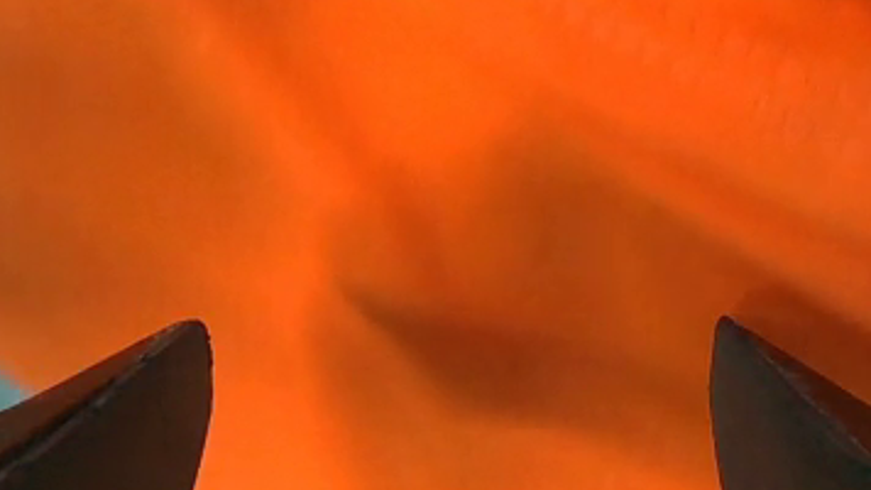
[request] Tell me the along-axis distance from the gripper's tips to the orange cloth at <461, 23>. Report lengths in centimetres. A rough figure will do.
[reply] 3
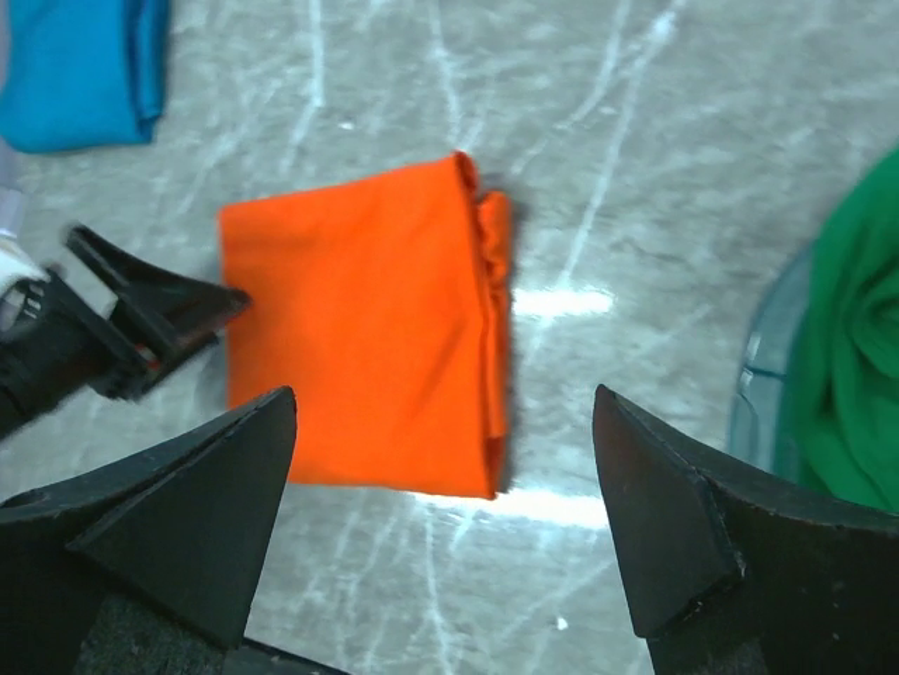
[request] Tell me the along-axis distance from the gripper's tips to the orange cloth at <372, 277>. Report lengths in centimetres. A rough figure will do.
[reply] 20
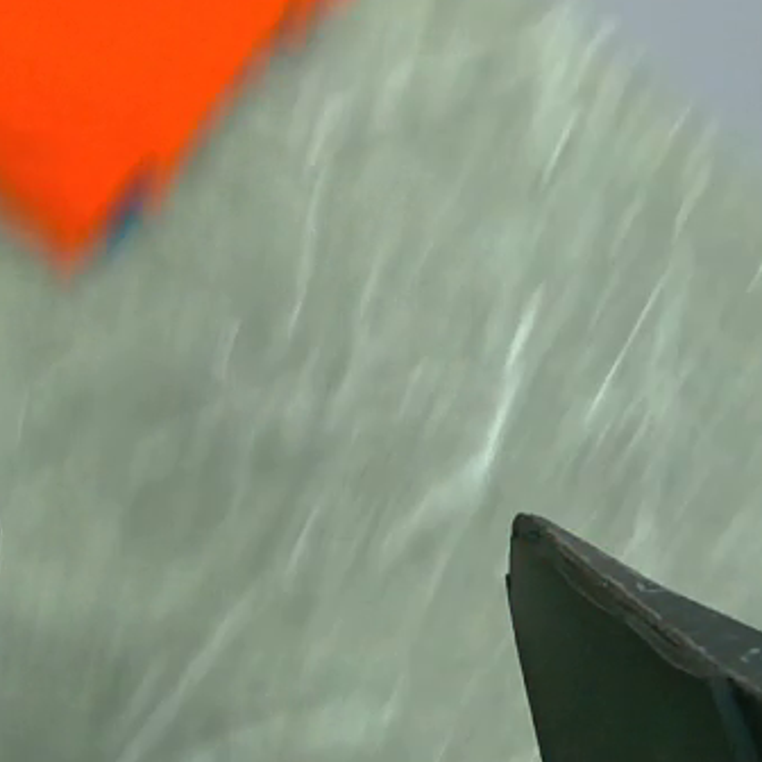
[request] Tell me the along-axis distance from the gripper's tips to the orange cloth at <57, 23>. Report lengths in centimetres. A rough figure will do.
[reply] 24
